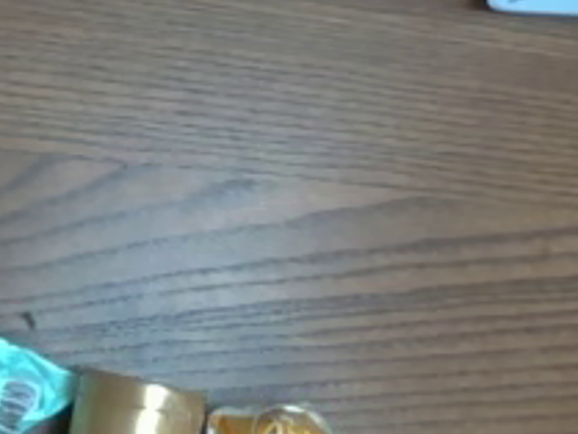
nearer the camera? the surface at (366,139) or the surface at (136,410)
surface at (136,410)
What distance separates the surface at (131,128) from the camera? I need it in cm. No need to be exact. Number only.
37
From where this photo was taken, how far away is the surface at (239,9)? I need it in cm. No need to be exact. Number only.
39
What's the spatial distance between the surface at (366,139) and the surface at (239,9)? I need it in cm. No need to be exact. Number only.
8
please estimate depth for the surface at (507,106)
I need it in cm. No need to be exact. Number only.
42
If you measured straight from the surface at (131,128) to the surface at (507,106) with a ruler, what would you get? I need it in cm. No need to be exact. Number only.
17
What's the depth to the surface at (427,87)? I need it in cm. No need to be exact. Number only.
41
